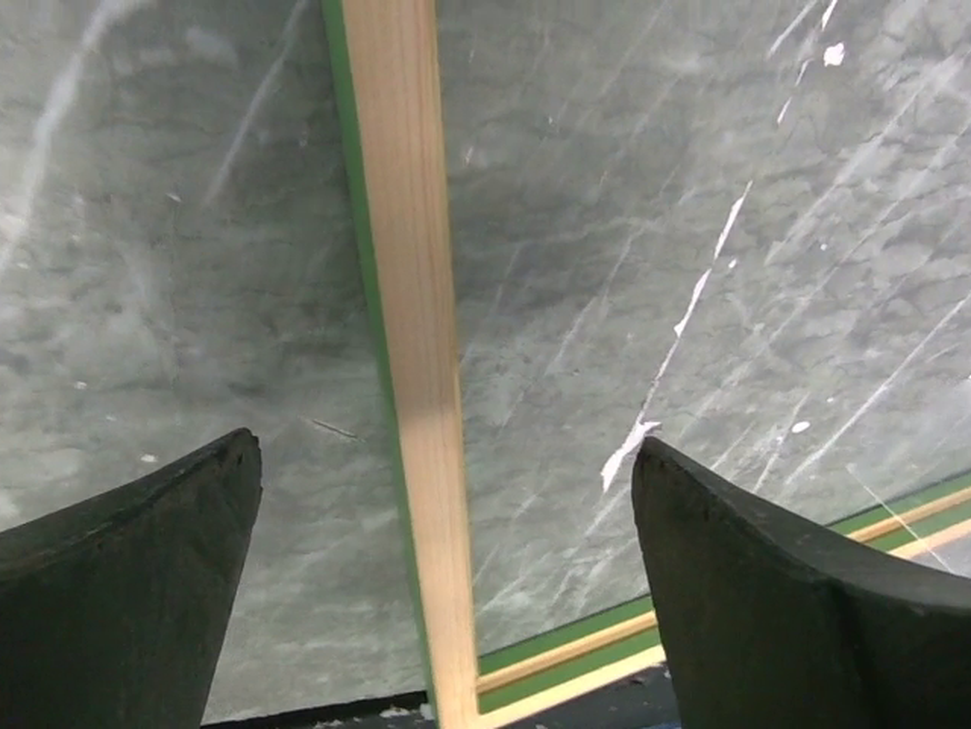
Right now, the wooden strip seen at column 392, row 41 is 3.3 inches from the gripper tips.
